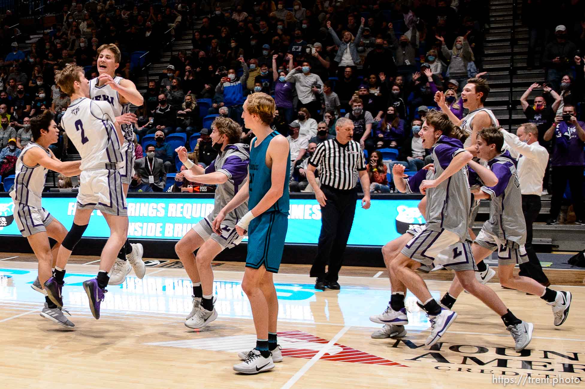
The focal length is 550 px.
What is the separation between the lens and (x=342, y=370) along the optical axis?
150 inches

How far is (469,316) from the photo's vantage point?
5496 mm

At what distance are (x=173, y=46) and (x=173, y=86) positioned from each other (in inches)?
172

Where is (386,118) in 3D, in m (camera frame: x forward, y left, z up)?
(11.45, -1.96, 1.59)

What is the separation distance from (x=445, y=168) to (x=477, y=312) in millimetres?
2131

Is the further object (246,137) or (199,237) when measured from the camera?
(246,137)

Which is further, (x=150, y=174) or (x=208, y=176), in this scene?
(x=150, y=174)

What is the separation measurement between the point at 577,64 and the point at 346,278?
6763 mm

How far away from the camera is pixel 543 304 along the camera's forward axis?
19.7ft

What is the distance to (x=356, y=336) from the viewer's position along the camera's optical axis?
472 centimetres

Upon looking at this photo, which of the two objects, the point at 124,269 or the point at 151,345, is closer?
the point at 151,345

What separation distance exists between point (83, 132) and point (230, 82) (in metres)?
8.89

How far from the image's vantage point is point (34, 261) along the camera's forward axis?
9.30 m

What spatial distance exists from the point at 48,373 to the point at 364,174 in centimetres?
420

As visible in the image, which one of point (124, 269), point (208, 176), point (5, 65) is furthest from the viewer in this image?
point (5, 65)

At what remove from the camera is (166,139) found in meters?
12.9

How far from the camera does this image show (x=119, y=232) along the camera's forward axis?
4848mm

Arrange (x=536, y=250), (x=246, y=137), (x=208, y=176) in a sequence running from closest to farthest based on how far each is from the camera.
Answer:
(x=208, y=176) → (x=536, y=250) → (x=246, y=137)

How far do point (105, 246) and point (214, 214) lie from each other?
0.96 meters

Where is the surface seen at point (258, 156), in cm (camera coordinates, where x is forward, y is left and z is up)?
(378, 23, 26)

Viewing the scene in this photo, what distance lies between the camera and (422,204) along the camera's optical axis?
4.97 meters

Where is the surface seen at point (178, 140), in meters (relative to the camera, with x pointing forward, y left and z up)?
(12.70, 2.64, 1.25)

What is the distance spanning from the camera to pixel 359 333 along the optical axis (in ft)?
15.8
